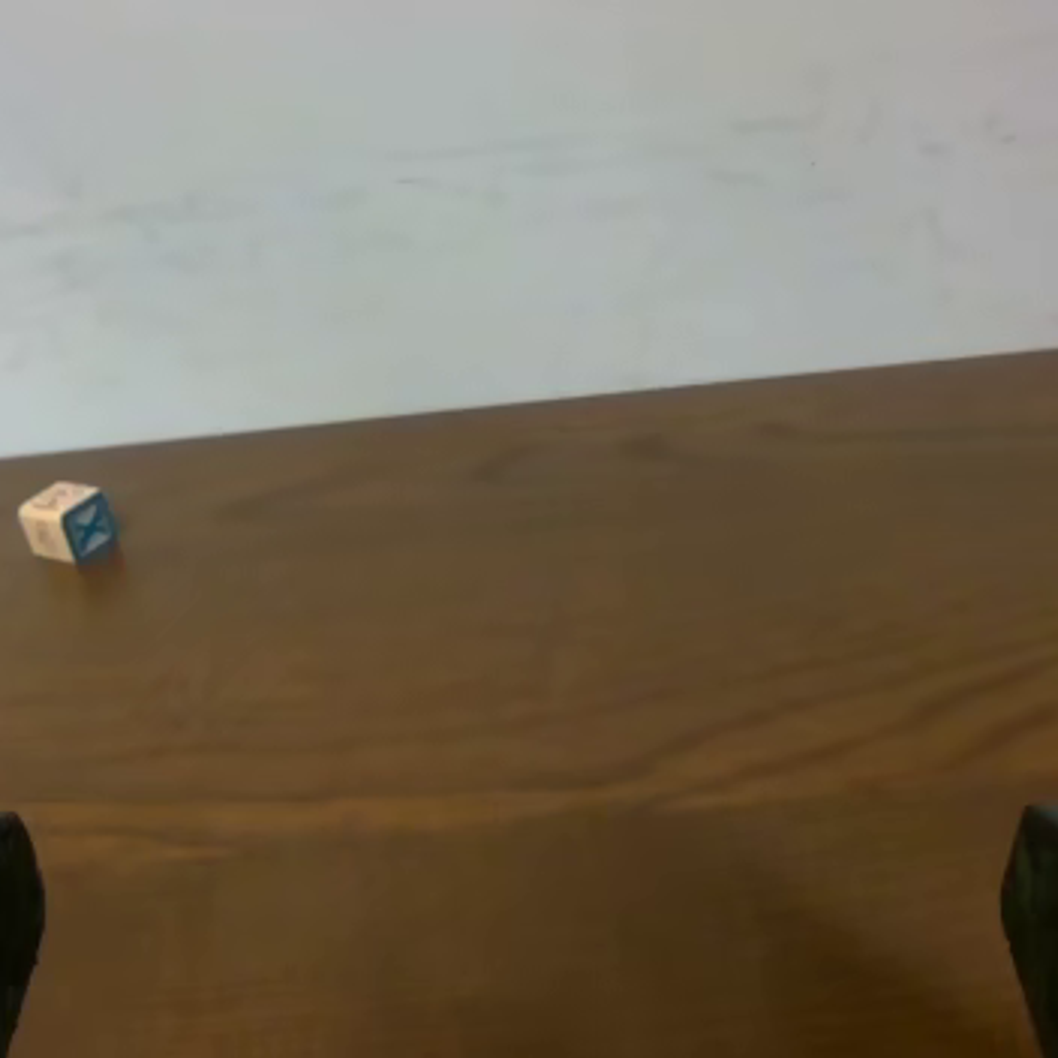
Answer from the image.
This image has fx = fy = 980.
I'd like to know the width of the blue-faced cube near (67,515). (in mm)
About 40 mm across.
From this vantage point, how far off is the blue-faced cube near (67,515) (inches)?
Somewhere near 19.1 in.
